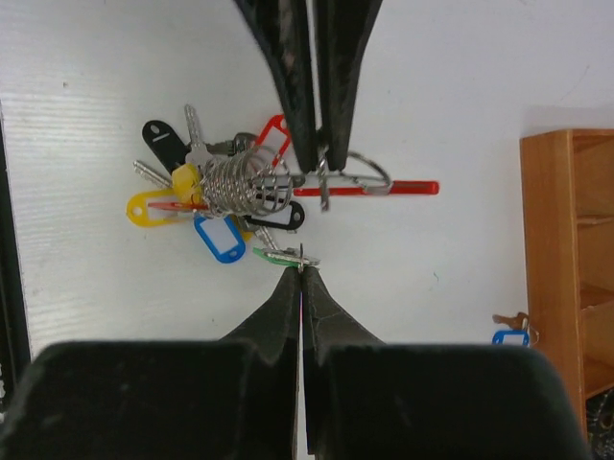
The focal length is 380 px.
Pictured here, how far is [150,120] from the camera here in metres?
0.239

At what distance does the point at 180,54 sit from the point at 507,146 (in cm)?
31.3

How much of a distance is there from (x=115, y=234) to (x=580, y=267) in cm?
46.7

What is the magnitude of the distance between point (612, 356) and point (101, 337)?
49.0cm

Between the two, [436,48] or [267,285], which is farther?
[436,48]

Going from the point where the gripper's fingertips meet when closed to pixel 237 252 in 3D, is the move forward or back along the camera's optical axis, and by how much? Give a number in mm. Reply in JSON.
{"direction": "forward", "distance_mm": 111}

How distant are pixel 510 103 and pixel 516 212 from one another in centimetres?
11.0

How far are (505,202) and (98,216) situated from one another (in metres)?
0.357

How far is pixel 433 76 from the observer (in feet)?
1.089

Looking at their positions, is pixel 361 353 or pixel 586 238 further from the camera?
pixel 586 238

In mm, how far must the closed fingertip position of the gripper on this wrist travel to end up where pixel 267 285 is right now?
129

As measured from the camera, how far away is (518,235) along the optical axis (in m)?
0.381

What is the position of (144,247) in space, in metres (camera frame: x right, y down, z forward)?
(-0.104, 0.011, 0.239)

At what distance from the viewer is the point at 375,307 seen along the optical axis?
0.312 meters

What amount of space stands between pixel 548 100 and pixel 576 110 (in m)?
0.048

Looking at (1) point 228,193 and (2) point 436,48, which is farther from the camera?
(2) point 436,48

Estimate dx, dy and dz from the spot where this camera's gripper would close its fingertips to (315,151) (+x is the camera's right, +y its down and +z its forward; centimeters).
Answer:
(0.4, -3.8, -4.8)

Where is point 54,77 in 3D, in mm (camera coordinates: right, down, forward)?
(-149, -91, 218)

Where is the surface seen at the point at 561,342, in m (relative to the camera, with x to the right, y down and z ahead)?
(0.247, 0.108, 0.359)

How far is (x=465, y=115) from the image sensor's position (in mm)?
349

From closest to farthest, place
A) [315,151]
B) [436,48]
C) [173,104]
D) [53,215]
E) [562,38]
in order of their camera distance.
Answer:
[315,151] < [53,215] < [173,104] < [436,48] < [562,38]

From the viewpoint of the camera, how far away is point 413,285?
327 millimetres

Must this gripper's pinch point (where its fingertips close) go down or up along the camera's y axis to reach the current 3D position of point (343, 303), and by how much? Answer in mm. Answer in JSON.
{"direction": "down", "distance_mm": 41}

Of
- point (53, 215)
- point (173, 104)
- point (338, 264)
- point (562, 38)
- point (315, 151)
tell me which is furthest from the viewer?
point (562, 38)

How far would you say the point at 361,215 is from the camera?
0.305 m

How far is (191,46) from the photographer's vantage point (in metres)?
0.248

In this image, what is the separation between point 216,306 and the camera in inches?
10.18
